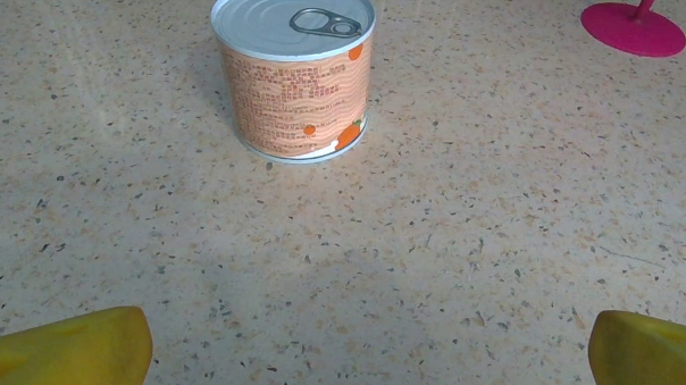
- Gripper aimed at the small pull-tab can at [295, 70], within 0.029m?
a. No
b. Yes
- a
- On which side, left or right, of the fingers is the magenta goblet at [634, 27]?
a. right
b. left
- a
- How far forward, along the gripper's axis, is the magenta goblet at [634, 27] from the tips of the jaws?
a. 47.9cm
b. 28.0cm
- b
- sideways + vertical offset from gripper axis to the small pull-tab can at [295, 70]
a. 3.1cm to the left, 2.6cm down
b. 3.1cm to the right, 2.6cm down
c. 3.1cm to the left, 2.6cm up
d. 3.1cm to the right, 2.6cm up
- c
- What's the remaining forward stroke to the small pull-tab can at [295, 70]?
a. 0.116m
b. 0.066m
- a
